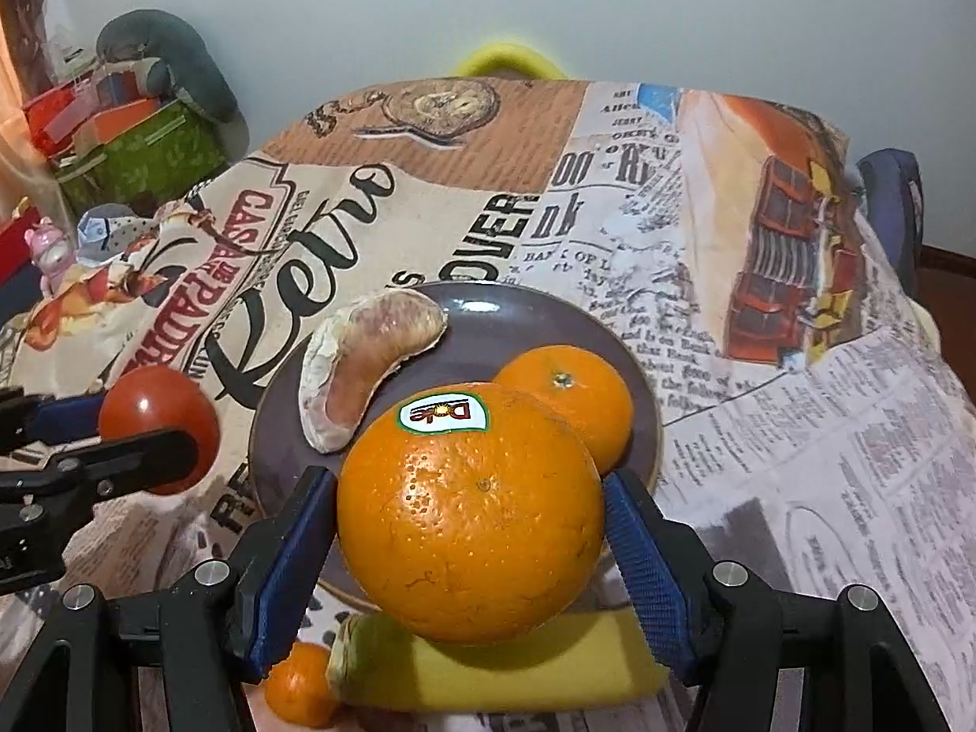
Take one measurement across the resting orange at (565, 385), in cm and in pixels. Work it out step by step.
Actual size ≈ 5.7 cm
Endpoints: (527, 352), (630, 440)
Size in pixels = √((630 - 527)² + (440 - 352)²) = 135 px
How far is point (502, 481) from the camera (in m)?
0.096
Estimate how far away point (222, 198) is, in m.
0.416
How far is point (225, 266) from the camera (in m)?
0.380
